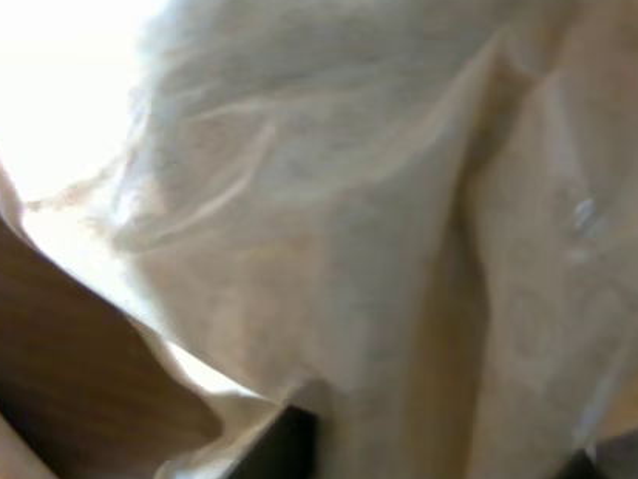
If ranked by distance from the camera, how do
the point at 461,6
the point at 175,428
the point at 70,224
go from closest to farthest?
the point at 461,6
the point at 70,224
the point at 175,428

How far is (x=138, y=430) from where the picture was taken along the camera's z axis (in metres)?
0.124

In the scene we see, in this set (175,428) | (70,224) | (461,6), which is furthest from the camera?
(175,428)

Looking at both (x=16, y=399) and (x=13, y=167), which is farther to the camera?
(x=16, y=399)

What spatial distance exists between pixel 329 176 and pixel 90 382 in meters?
0.076

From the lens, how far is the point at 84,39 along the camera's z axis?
0.091 meters

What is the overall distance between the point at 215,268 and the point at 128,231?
0.018 meters

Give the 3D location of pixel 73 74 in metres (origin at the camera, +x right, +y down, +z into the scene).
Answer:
(-0.043, -0.029, 0.094)

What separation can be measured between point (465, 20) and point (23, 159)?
0.084 m

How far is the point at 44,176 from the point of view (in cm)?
10.1

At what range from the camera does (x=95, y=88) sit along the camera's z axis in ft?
0.310

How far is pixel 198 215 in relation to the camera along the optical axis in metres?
0.096

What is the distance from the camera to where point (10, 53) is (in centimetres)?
9.4

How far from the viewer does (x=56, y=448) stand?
0.427 feet

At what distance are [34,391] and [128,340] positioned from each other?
0.030m

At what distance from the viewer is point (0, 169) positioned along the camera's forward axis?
0.333ft

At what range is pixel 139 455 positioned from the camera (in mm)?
127

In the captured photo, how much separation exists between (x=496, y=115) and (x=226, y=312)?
0.203ft

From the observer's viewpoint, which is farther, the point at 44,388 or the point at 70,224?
the point at 44,388

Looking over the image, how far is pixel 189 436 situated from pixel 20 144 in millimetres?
72

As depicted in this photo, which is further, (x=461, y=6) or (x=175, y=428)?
(x=175, y=428)

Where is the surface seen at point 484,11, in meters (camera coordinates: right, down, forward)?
(0.027, -0.038, 0.080)

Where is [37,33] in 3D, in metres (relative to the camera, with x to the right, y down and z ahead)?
(-0.048, -0.035, 0.092)
